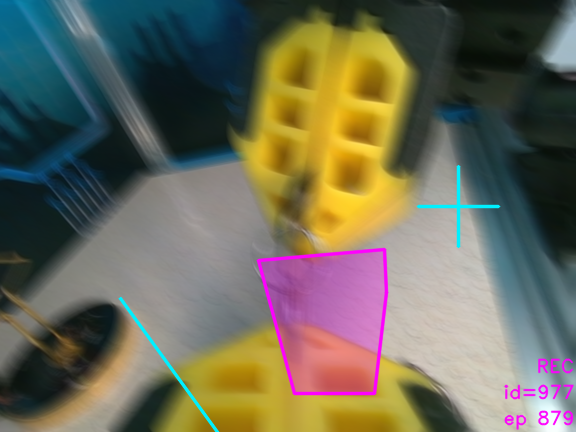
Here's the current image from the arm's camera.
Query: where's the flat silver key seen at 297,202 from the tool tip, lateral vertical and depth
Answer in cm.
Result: 0.1 right, 3.2 up, 2.1 forward
